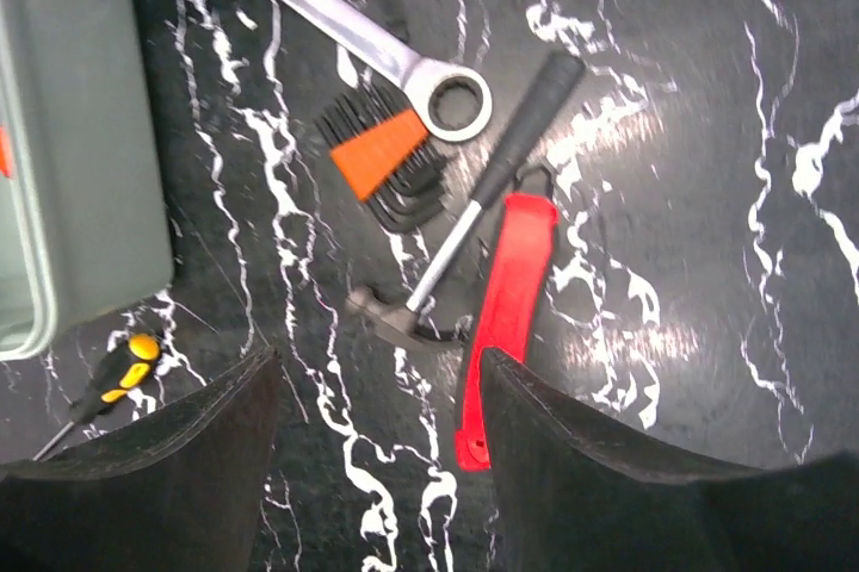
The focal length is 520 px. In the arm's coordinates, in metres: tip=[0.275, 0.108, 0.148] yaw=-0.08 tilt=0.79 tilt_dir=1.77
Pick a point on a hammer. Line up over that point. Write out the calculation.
Hammer: at (393, 318)
Going straight down, the gripper lands at: (446, 297)
Gap right in the picture ≈ -0.025 m
Gap up in the picture ≈ -0.010 m
Picture right, in the arm's axes = (cos(yaw), sin(yaw)) = (cos(-0.08), sin(-0.08)) = (0.997, -0.080)
Picture up, in the arm's axes = (-sin(yaw), cos(yaw)) = (0.080, 0.997)
Move = gap right × picture right + gap up × picture up = -0.025 × (0.997, -0.080) + (-0.010) × (0.080, 0.997) = (-0.026, -0.008) m
New position = tip + move = (0.275, 0.108) + (-0.026, -0.008) = (0.249, 0.100) m
Length of the move = √((-0.026)² + (-0.008)²) = 0.027 m
Lined up already (within 0.02 m)? 0.027 ≥ 0.02, so no
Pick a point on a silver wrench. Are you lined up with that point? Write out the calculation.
Silver wrench: at (424, 76)
Going straight down, the gripper lands at: (446, 297)
Gap right in the picture ≈ -0.010 m
Gap up in the picture ≈ 0.112 m
Picture right, in the arm's axes = (cos(yaw), sin(yaw)) = (cos(-0.08), sin(-0.08)) = (0.997, -0.080)
Picture up, in the arm's axes = (-sin(yaw), cos(yaw)) = (0.080, 0.997)
Move = gap right × picture right + gap up × picture up = -0.010 × (0.997, -0.080) + 0.112 × (0.080, 0.997) = (-0.001, 0.112) m
New position = tip + move = (0.275, 0.108) + (-0.001, 0.112) = (0.274, 0.220) m
Length of the move = √((-0.001)² + 0.112²) = 0.112 m
Lined up (within 0.02 m)? 0.112 ≥ 0.02, so no
